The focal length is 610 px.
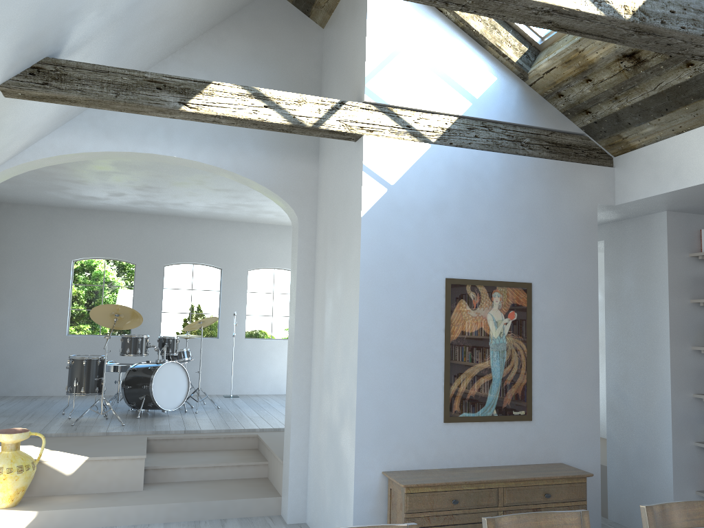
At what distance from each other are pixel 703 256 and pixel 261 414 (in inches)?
217

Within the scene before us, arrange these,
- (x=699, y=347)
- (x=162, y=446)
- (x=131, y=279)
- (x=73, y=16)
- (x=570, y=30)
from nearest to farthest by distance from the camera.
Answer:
(x=570, y=30)
(x=73, y=16)
(x=699, y=347)
(x=162, y=446)
(x=131, y=279)

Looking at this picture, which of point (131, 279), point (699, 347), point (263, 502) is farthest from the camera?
point (131, 279)

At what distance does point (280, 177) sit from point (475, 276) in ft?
6.62

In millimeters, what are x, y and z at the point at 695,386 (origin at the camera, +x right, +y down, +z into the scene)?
(2897, 1029, 5143)

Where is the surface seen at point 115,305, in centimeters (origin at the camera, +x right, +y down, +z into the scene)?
(-281, 50, 726)

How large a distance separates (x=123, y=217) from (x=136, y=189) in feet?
6.51

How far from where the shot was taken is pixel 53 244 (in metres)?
9.58

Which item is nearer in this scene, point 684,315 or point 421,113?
point 421,113

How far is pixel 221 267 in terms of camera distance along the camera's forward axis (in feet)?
34.0

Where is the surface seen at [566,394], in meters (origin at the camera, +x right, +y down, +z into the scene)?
(1.67, 1.01, 4.74)

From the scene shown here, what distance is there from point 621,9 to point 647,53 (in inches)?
58.6

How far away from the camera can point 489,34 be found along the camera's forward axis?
469 centimetres

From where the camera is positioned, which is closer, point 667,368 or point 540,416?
point 540,416

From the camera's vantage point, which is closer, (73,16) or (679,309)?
(73,16)

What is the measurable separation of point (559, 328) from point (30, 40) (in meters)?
4.11

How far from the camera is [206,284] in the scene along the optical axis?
10360 mm

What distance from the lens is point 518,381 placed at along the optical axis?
15.1ft

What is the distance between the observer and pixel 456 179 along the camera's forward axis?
4.61m

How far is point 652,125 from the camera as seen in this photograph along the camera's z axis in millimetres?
4531

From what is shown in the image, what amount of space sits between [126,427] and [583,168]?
5434mm

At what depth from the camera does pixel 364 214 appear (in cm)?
436

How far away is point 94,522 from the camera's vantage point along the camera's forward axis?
16.5ft
